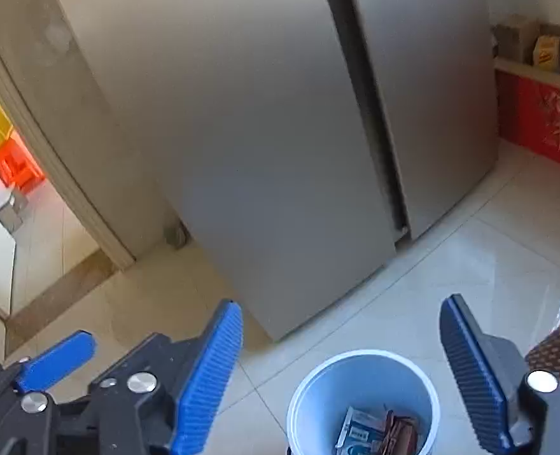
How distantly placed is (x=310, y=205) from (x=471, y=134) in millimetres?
541

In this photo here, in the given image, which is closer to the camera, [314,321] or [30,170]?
[314,321]

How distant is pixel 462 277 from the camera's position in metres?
0.928

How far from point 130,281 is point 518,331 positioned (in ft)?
4.203

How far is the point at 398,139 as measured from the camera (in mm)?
828

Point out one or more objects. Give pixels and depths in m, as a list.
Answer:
- reddish-brown wrapper (399, 438): 0.670 m
- blue-and-white packet (360, 435): 0.703 m

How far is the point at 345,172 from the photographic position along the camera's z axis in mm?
802

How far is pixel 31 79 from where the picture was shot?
0.938 m

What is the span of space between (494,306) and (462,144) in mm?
443

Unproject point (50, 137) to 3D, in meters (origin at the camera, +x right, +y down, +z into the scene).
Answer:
(-0.733, -0.263, 1.064)

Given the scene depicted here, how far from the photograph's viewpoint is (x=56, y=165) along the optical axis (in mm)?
1111

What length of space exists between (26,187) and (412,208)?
2756 millimetres

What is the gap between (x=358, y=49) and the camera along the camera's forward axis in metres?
0.681

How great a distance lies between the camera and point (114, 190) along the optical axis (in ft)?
4.199

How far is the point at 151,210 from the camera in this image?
1397mm

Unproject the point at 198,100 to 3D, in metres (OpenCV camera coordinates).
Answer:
(-0.131, -0.195, 0.583)

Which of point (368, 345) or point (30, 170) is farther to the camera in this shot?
point (30, 170)

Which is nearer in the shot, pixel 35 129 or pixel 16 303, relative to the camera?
pixel 35 129
